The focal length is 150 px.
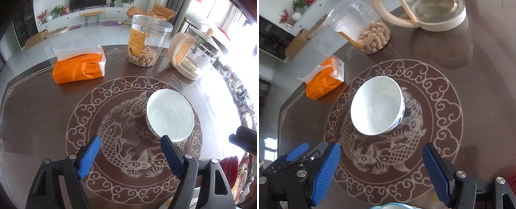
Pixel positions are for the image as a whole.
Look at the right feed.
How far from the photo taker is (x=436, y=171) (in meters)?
0.087

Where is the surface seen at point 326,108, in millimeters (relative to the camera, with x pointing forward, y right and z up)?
(435, -193, -12)

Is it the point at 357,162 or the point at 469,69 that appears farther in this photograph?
the point at 357,162

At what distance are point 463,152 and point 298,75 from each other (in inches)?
104.09

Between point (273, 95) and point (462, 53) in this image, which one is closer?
point (462, 53)

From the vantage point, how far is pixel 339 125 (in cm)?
37.7

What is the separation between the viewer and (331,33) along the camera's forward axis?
1951 millimetres

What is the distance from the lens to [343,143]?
0.351 metres

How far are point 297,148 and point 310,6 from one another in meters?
2.812

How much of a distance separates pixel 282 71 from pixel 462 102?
12.988 ft

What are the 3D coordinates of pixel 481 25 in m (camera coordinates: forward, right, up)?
(0.251, 0.222, 0.183)

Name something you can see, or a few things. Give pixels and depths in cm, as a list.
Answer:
- bowl (377, 105): 30.1 cm

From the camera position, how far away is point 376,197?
0.260 meters

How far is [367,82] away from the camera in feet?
0.954

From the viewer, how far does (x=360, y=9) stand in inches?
11.00

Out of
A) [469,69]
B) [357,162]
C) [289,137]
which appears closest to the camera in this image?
[469,69]

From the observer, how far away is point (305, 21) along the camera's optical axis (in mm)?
2128

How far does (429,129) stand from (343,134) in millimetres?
219
